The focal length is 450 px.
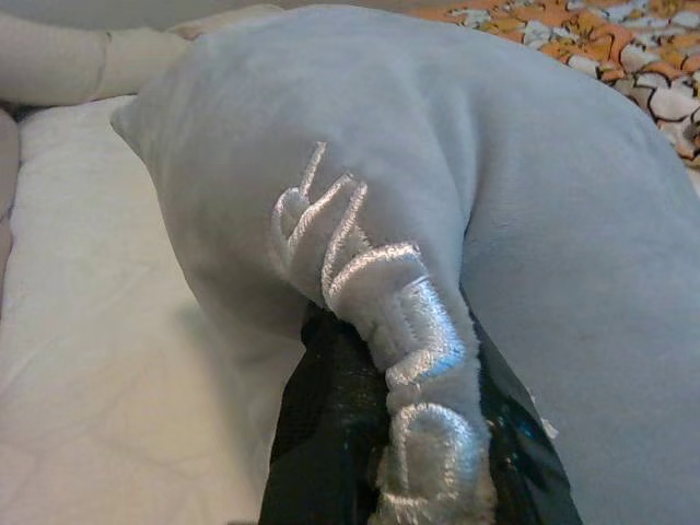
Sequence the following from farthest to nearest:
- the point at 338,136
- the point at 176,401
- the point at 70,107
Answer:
the point at 70,107
the point at 176,401
the point at 338,136

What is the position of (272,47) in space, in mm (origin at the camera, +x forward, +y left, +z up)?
(146, 27, 72)

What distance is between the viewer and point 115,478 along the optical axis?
308 mm

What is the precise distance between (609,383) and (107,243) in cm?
56.2

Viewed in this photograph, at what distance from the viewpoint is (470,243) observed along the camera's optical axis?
111 millimetres

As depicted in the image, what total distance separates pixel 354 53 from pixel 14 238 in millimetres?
610

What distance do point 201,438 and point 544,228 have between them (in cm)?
30.2

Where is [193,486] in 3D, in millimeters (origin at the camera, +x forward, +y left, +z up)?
(302, 110, -152)

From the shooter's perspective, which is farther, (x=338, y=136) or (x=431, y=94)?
(x=431, y=94)

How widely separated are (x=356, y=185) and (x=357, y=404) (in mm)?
37

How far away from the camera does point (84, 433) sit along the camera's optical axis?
1.102 ft

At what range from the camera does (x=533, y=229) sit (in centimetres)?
11.2

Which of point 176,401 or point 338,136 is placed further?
point 176,401

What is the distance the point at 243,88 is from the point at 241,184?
0.130ft

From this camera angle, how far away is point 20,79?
88.5 centimetres

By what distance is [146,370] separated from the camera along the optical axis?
1.242 ft

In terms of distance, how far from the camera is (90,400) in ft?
1.175

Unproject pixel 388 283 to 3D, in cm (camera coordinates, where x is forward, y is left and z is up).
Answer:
(6.5, -0.5, -0.3)

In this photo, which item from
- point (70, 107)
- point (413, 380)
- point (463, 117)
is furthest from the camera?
point (70, 107)

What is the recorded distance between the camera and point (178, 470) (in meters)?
0.311

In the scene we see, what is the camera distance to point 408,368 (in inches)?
2.40

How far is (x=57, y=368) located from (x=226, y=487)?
0.204 metres

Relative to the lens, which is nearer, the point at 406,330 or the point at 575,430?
the point at 406,330
